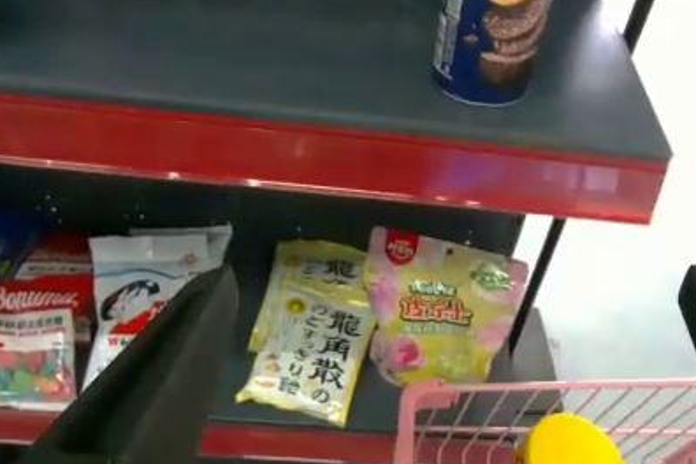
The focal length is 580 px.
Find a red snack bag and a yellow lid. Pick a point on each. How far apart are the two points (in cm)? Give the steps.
Red snack bag: pixel (23, 369), depth ≈ 67.4 cm
Yellow lid: pixel (572, 456), depth ≈ 36.5 cm
Difference across the image ≈ 55.6 cm
Depth difference = 67.4 - 36.5 = 30.9 cm
Straight-line distance = √(difference across the image² + depth difference²) = √(55.6² + 30.9²) = 63.6 cm
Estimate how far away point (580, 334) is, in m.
1.599
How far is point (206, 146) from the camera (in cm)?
35.9
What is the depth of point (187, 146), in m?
0.359
